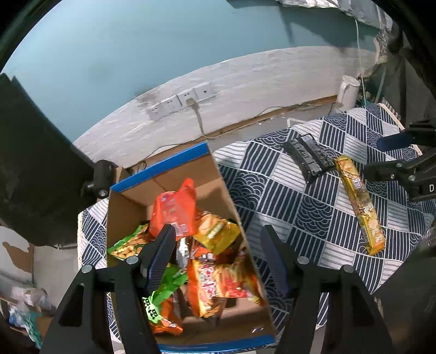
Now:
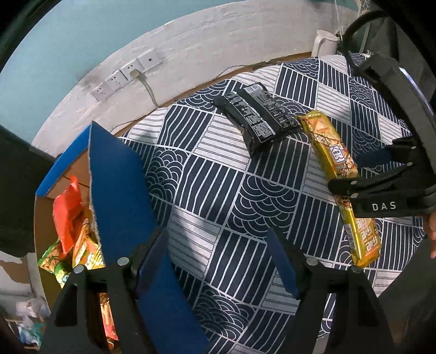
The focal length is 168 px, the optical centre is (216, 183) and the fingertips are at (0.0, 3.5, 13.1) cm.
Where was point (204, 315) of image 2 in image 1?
[270, 293]
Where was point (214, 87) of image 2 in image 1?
[279, 133]
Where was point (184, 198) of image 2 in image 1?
[265, 207]
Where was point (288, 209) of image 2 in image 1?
[327, 217]
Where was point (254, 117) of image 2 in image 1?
[309, 158]
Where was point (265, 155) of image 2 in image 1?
[314, 184]
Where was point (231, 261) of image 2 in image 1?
[297, 247]
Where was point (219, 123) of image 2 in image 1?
[285, 160]
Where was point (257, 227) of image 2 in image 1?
[310, 226]
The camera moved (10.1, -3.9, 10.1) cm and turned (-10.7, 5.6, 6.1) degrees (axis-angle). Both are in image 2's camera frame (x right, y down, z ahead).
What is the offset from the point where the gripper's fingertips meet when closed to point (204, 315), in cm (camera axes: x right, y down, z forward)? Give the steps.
In image 1: (270, 293)
Lens distortion: too large to triangulate
Depth ≈ 16.6 cm
Right of the camera ≈ -1.6 cm
Down from the camera ≈ 17.0 cm
From the fingertips = (right, down, depth) - fingertips = (-1.6, 17.0, 16.6) - (0.0, 3.5, 13.1) = (-1.6, 13.5, 3.5) cm
Would closing now pinch that exact spot? no
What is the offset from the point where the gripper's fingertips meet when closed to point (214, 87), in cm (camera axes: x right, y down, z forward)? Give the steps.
In image 1: (279, 133)
Lens distortion: too large to triangulate
Depth ≈ 24.1 cm
Right of the camera ≈ -0.4 cm
Down from the camera ≈ -15.7 cm
From the fingertips = (right, down, depth) - fingertips = (-0.4, -15.7, 24.1) - (0.0, 3.5, 13.1) = (-0.4, -19.2, 11.0) cm
Would closing now pinch that exact spot? no
